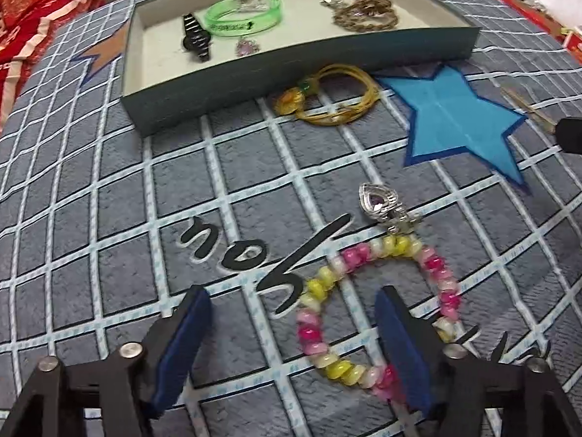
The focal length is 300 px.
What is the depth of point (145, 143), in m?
0.176
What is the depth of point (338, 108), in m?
0.183
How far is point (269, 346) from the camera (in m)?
0.115
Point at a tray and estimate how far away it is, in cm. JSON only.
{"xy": [169, 86], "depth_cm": 15.5}
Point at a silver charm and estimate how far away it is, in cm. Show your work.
Pixel: (379, 202)
Edges: (360, 186), (412, 228)
Span in pixels = √((412 - 360)² + (228 - 186)²) = 67 px
Real span ≈ 3.3 cm
Distance = focal length · real span / span in pixels = 300 · 3.3 / 67 = 14.8 cm
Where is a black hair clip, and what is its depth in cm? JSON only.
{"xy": [196, 40], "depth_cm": 20.6}
